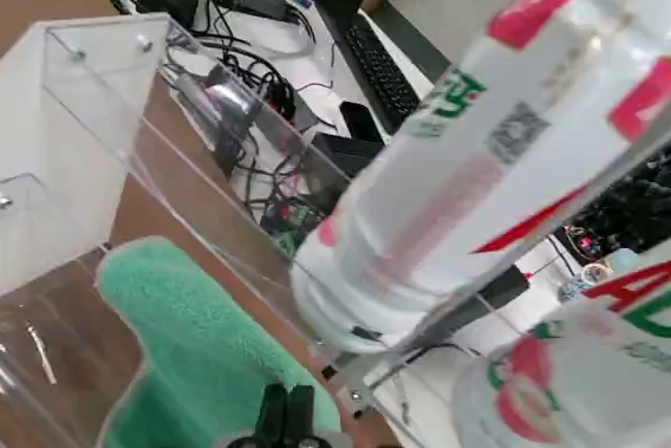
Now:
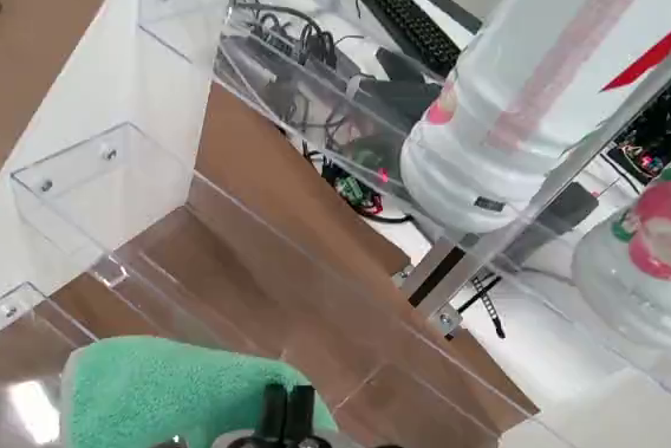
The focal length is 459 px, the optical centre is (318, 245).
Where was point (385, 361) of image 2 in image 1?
hidden
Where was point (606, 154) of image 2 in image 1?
[549, 231]
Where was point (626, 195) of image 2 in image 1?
[563, 274]
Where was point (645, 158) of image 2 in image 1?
[584, 240]
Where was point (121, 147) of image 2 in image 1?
[17, 197]
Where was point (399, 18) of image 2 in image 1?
[371, 71]
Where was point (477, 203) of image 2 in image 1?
[353, 331]
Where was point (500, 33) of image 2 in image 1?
[382, 178]
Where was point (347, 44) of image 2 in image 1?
[311, 92]
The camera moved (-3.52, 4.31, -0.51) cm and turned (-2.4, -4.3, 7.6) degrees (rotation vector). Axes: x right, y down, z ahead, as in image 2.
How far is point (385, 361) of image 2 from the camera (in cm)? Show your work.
Match in image 1: hidden, so can't triangulate
Estimated depth ≈ 38.6 cm
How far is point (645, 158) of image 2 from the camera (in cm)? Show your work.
Match in image 1: (584, 240)
Lens distortion: small
Without the rotation = (584, 240) rotated by (2.4, 4.3, -7.6) degrees = (628, 181)
Parallax in y = 181 - 158 = 23 px
Pixels from centre = 181 - 245 = -64 px
Depth = (focal length * move down - pixels from centre * move ahead) / parallax = (459 * 4.31 - (-64) * (-0.51)) / 23 = (1978.29 - 32.64) / 23 = 1945.65 / 23 = 84.6 cm
